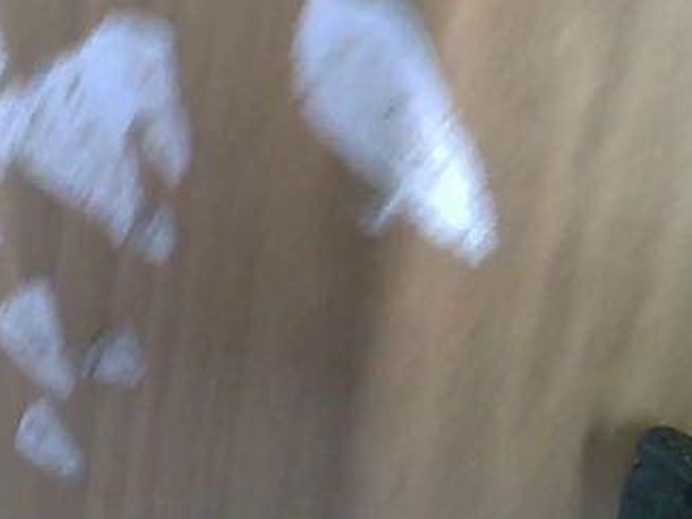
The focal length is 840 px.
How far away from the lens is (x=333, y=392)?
0.369 feet

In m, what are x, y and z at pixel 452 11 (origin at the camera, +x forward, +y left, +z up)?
(0.096, -0.012, 0.028)

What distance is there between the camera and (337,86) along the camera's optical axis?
101mm

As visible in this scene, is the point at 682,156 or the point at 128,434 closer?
the point at 682,156

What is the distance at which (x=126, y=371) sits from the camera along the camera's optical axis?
12.0 centimetres

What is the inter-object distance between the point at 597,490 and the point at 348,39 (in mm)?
61

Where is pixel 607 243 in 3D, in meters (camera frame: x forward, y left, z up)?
(0.099, -0.029, 0.002)

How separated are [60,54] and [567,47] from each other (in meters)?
0.065

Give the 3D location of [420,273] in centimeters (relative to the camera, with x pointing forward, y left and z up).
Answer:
(10.5, -0.9, -0.2)

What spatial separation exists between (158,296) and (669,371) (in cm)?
6.4

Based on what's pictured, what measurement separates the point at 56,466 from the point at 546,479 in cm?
7.2

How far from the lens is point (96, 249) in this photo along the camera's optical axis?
116 millimetres

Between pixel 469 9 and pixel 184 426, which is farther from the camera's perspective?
pixel 184 426

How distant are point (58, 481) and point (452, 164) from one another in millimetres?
79

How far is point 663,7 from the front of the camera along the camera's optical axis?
0.091 m

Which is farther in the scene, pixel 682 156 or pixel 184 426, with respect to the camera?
pixel 184 426

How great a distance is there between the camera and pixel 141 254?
0.375 feet

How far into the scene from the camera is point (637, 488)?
0.321 ft

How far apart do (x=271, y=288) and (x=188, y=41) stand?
0.112 ft

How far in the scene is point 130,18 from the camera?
0.346 ft

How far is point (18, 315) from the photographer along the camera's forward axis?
123 mm
